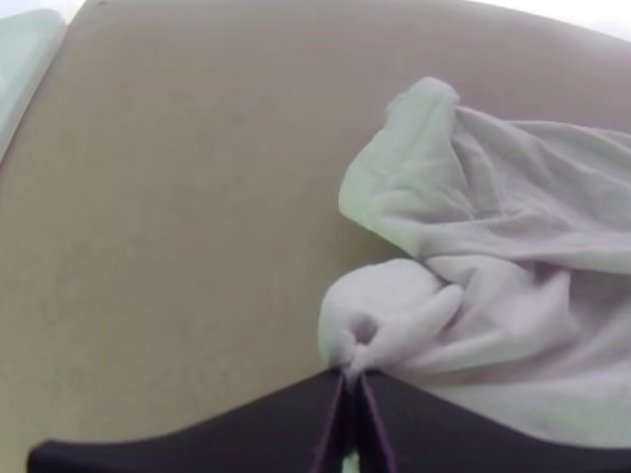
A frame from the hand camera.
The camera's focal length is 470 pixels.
[request] The spot at <277, 298> — depth (mm)? A rough figure will do. Say it as you would aloud.
[reply] Two hundred thirty millimetres.
[request] Which has the larger depth value, the spot at <529, 190> or the spot at <27, 402>?
[reply] The spot at <529, 190>.
[request] Is the spot at <55, 259> in excess of 110 millimetres from the lens? (yes/no)
[reply] Yes.
